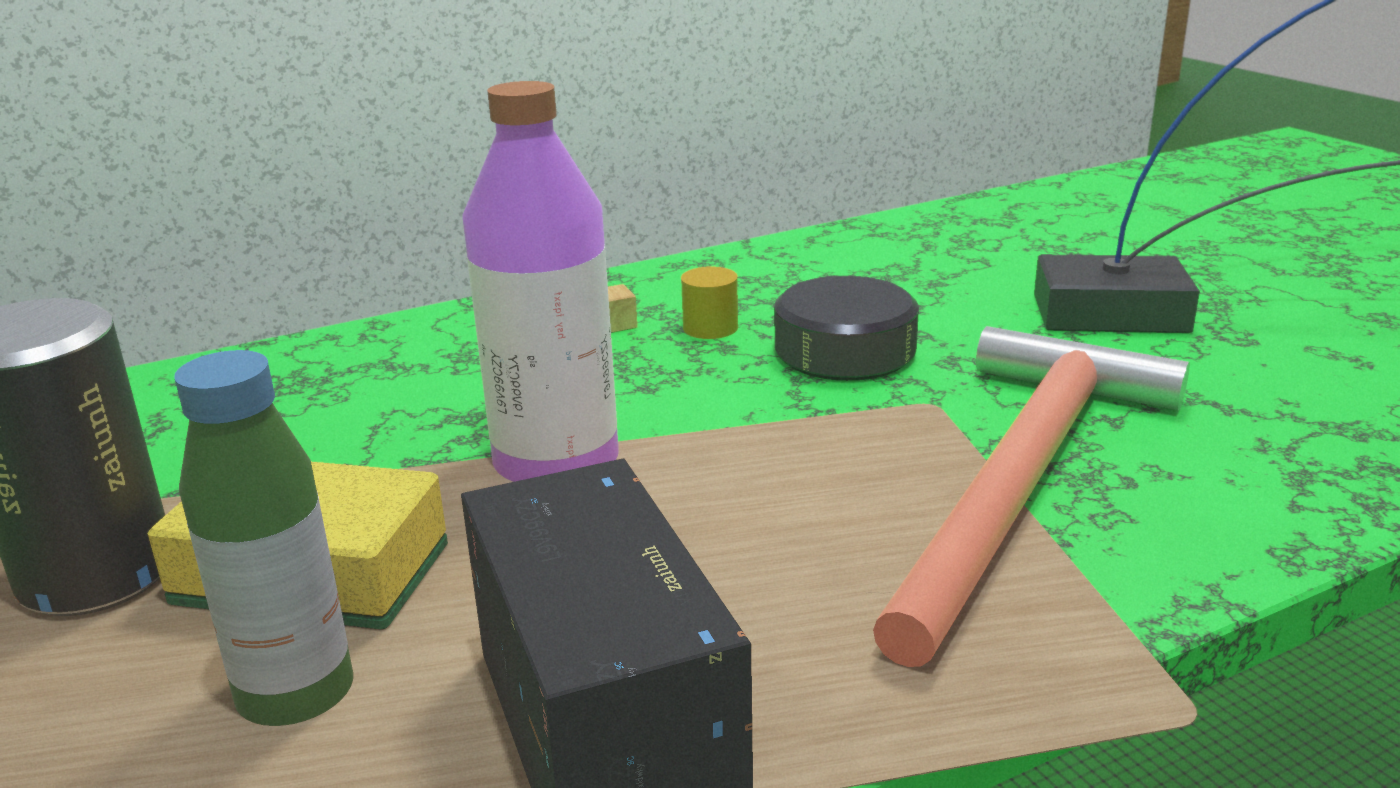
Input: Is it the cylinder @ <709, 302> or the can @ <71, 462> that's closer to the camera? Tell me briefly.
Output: The can is in front.
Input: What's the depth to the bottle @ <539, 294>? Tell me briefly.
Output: Its depth is about 55.2 cm.
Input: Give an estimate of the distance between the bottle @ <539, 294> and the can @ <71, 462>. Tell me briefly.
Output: Around 20.4 cm, point to point.
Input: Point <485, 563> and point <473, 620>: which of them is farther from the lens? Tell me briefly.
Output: Point <473, 620>, by depth.
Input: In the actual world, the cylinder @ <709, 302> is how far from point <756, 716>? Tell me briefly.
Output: Best guess: 34.5 cm.
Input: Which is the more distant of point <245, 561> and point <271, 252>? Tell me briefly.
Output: That would be point <271, 252>.
